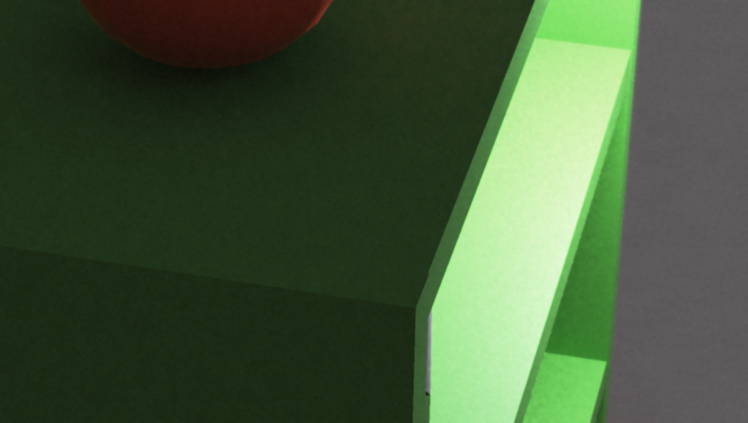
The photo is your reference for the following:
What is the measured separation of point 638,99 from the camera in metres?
3.203

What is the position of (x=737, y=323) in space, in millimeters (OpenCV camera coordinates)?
(401, 124, 2803)

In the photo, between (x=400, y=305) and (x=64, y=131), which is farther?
(x=64, y=131)

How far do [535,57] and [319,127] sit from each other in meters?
0.351

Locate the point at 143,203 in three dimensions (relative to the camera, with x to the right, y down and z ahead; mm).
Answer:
(-57, -2, 630)

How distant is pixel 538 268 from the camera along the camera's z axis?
879mm

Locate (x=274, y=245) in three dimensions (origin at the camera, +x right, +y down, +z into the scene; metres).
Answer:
(-0.024, 0.008, 0.615)

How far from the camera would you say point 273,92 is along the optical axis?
67.5cm

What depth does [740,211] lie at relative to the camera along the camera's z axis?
299.2cm

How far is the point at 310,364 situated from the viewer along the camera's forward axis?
24.01 inches

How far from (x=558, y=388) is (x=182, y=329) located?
0.481m

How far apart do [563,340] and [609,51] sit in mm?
147

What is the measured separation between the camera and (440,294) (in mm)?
865

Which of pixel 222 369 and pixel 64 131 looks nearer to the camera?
pixel 222 369

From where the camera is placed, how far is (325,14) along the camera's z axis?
2.334 feet

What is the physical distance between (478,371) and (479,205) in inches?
3.88

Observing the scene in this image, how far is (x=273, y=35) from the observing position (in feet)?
2.169

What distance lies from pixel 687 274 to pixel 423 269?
2.300 meters

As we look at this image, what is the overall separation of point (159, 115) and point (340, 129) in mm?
48

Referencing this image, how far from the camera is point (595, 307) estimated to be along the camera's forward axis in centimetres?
107.8
